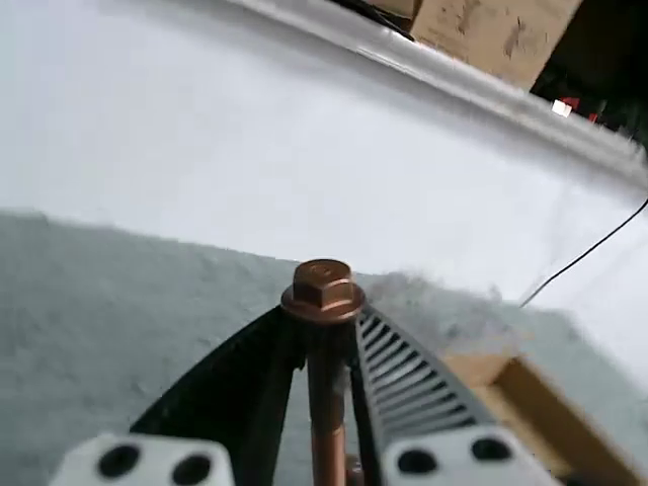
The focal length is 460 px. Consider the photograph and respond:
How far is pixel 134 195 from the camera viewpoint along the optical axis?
1.363ft

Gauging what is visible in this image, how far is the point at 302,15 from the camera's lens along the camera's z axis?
382 mm

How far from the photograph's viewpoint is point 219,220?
0.46 m

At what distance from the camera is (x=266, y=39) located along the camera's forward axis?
15.79 inches

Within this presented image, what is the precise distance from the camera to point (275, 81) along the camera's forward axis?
42.1cm

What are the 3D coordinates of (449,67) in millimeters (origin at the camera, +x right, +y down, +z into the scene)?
(128, -179, 469)

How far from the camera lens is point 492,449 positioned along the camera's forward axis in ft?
0.25

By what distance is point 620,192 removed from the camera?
666mm

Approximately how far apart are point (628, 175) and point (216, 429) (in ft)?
2.31

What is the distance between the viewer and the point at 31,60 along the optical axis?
34.2 cm

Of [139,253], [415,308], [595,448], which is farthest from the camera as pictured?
[415,308]

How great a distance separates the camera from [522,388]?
41.5cm

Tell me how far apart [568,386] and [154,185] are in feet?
1.68

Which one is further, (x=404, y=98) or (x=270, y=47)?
(x=404, y=98)

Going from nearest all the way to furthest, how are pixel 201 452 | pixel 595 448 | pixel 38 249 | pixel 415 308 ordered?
pixel 201 452
pixel 595 448
pixel 38 249
pixel 415 308

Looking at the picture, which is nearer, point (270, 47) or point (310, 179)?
point (270, 47)

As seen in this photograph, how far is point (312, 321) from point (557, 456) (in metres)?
0.37

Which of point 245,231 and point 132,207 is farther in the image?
point 245,231

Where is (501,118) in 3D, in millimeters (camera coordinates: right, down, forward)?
(203, -141, 525)

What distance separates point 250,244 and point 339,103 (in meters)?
0.17

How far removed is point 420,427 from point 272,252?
0.42m

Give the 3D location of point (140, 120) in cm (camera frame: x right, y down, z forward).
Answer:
(-15.7, -10.3, 39.0)

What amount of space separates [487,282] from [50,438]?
561 millimetres
